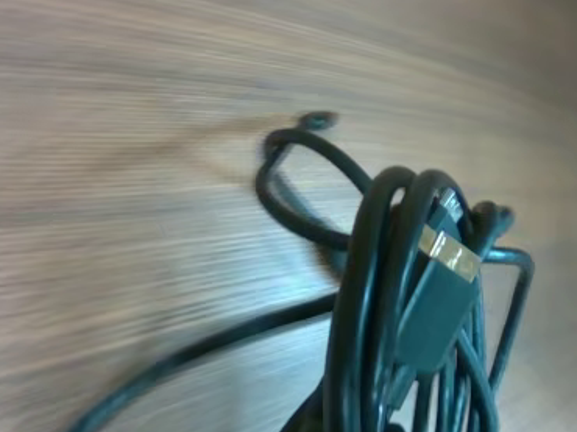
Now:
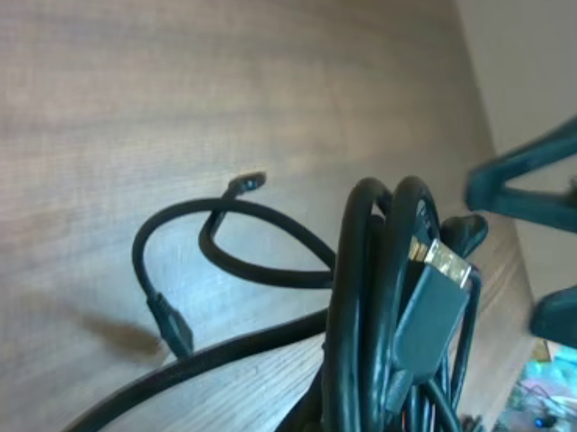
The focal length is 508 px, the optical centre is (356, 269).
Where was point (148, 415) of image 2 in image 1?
out of view
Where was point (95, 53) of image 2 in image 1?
[343, 124]
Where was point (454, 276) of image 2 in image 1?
moved
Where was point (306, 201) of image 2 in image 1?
[492, 286]
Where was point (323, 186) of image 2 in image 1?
[509, 270]
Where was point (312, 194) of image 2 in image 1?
[498, 278]
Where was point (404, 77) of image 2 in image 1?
out of view
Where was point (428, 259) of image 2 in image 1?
moved
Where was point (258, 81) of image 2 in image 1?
[468, 158]
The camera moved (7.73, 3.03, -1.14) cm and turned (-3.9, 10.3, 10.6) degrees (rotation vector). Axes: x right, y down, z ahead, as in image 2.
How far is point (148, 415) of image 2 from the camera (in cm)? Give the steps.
In image 1: out of view, so can't triangulate
Depth by eye: about 29.2 cm
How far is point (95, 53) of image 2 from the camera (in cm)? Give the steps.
In image 1: (343, 124)
Lens distortion: small
Without the rotation = (343, 124) rotated by (3.9, -10.3, -10.6) degrees = (218, 95)
Shift in x = 218 - 95 = 123 px
Pixels from centre = 218 - 356 = -138 px
Depth = (focal length * move right - pixels from centre * move ahead) / shift = (508 * 7.73 - (-138) * (-1.14)) / 123 = (3926.84 - 157.32) / 123 = 3769.52 / 123 = 30.6 cm
